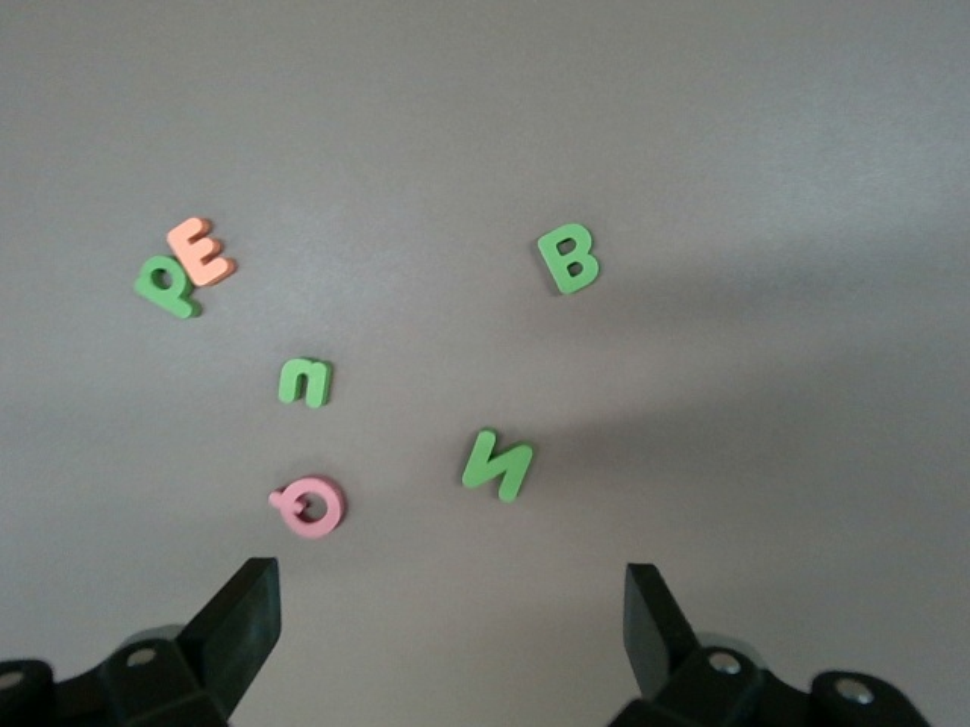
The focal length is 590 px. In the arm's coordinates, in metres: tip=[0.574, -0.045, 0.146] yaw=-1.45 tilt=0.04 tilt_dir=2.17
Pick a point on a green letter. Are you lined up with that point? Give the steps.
Green letter: at (573, 268)
Spot straight below the gripper: (479, 461)
Error right in the image ~ 0.049 m
Error up in the image ~ 0.098 m
Image right, in the arm's axes = (cos(yaw), sin(yaw)) = (cos(-1.45), sin(-1.45)) = (0.121, -0.993)
Image up, in the arm's axes = (-sin(yaw), cos(yaw)) = (0.993, 0.121)
Move = error right * image right + error up * image up = 0.049 * (0.121, -0.993) + 0.098 * (0.993, 0.121) = (0.103, -0.037) m
Goal = tip + move = (0.574, -0.045) + (0.103, -0.037) = (0.677, -0.082) m
Distance to move = sqrt(0.103**2 + (-0.037)**2) = 0.109 m
Lined up (within 0.02 m)? 0.109 >= 0.02, so no
